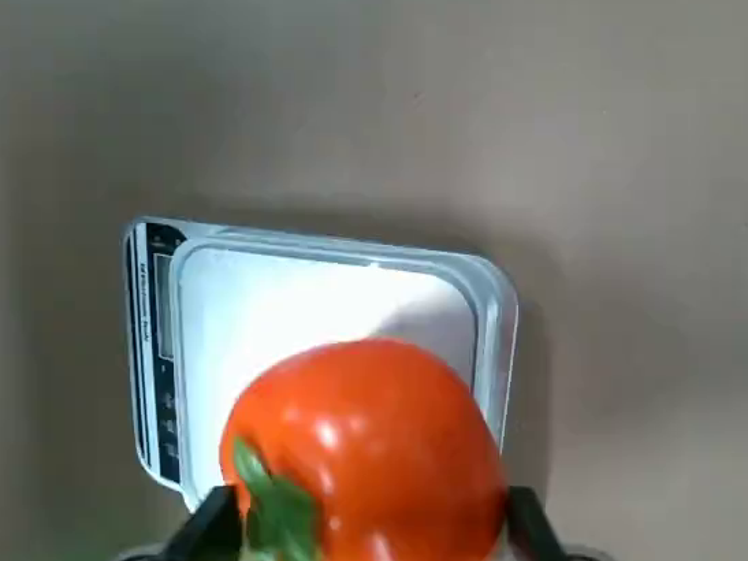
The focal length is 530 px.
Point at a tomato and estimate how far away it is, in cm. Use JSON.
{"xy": [368, 423], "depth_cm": 12.6}
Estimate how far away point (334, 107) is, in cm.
22.2
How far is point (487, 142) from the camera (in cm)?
20.0
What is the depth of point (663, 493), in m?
0.201
